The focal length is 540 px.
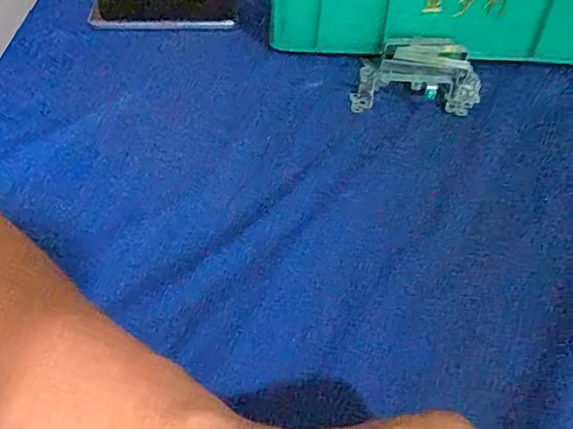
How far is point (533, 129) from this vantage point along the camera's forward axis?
0.517 metres

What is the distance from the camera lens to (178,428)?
20.1 centimetres

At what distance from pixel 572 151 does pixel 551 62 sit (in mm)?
100

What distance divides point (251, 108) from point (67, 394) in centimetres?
43.6

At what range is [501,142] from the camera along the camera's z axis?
520 millimetres

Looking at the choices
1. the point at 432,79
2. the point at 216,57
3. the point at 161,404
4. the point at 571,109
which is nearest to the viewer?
the point at 161,404

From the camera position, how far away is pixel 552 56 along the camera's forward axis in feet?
1.804

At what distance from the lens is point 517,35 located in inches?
21.28

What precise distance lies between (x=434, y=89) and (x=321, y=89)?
11.6 cm

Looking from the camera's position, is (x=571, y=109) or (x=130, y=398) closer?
(x=130, y=398)

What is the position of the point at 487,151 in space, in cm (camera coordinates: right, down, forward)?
(19.6, -6.1, 52.4)

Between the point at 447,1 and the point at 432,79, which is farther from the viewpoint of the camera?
the point at 447,1

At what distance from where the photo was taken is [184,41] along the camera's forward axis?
23.73 inches

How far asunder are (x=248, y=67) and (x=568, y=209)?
1.190 feet

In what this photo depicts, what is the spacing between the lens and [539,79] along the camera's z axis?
0.540 m

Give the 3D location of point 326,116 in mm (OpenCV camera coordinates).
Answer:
(41, -101, 552)

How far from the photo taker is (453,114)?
503 millimetres

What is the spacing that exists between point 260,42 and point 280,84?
0.057 meters

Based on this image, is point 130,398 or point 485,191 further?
point 485,191

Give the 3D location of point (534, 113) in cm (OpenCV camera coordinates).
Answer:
(24.0, -9.8, 52.0)

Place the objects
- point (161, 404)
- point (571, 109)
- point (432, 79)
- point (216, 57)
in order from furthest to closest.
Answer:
1. point (216, 57)
2. point (571, 109)
3. point (432, 79)
4. point (161, 404)

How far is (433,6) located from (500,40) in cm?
7.7

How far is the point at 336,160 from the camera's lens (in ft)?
1.877
